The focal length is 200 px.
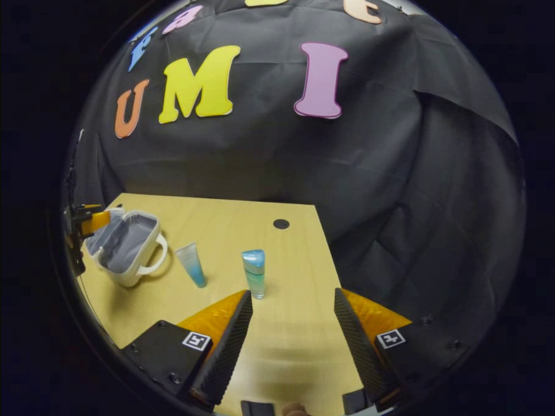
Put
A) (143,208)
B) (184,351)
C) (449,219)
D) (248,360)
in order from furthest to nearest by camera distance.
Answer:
(143,208) → (449,219) → (248,360) → (184,351)

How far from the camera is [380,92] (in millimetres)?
566

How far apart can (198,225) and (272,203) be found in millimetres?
318

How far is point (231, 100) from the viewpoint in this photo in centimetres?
61.3

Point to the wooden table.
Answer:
(293, 252)

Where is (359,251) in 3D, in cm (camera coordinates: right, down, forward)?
(45.2, 26.8, 101.0)

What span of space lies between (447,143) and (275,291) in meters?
0.82

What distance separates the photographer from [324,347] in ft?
1.00

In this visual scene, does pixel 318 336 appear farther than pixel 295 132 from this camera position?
No

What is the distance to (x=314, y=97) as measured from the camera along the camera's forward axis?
59.9 cm

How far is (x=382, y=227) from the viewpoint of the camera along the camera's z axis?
91.0cm

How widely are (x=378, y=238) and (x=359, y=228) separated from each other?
0.14 m

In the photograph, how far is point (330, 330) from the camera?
1.138 feet

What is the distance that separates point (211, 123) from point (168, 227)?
45.7cm

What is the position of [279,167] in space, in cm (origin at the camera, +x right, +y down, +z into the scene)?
(0.6, -17.8, 76.0)

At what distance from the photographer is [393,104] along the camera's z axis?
58.5 cm

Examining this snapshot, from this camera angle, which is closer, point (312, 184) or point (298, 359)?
point (298, 359)

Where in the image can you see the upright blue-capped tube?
(255, 272)

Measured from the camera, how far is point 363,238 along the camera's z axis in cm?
95.7
